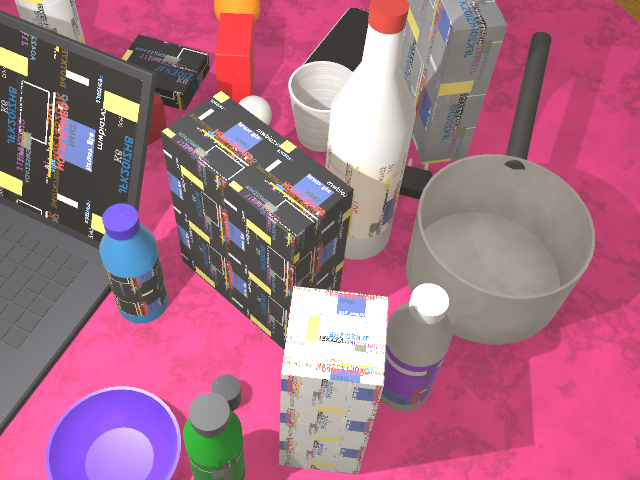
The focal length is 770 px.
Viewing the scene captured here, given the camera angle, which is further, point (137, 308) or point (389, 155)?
point (137, 308)

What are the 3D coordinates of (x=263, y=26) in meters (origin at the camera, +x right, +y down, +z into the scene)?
(-0.075, -0.282, 1.021)

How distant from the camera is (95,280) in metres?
0.77

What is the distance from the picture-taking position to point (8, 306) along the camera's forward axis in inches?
29.61

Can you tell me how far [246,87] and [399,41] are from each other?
0.33m

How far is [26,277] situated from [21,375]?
107 millimetres

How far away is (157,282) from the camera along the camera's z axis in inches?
28.55

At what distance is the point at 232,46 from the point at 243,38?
0.02 meters

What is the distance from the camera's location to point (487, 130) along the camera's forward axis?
935 millimetres

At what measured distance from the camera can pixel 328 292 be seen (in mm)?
569

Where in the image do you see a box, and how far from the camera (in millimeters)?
[235,55], 859 millimeters

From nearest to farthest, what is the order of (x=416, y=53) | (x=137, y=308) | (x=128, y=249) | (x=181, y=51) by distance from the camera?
(x=128, y=249) → (x=137, y=308) → (x=416, y=53) → (x=181, y=51)

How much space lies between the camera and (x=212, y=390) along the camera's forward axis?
697mm

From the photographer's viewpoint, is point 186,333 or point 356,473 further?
point 186,333

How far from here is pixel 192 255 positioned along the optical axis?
77.3 centimetres

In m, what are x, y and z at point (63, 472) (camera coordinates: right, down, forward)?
(-0.218, 0.198, 0.658)

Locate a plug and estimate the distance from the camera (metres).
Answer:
[414,180], 0.863 metres

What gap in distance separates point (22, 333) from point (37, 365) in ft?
0.12

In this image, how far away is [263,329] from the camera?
759 mm

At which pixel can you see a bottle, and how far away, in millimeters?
[214, 439], 579 millimeters
